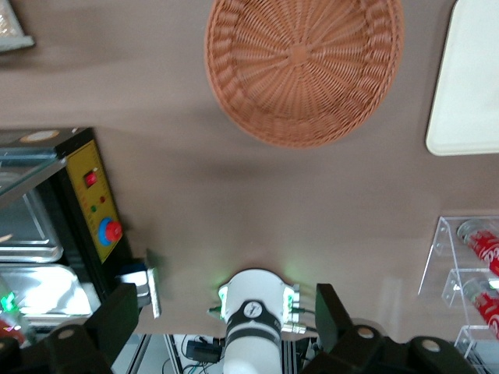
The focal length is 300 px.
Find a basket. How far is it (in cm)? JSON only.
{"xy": [303, 66], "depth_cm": 49.9}
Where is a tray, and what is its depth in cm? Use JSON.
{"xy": [472, 93], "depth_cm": 51.2}
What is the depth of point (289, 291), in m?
0.745
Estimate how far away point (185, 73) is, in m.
0.529
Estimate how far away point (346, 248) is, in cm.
69.0
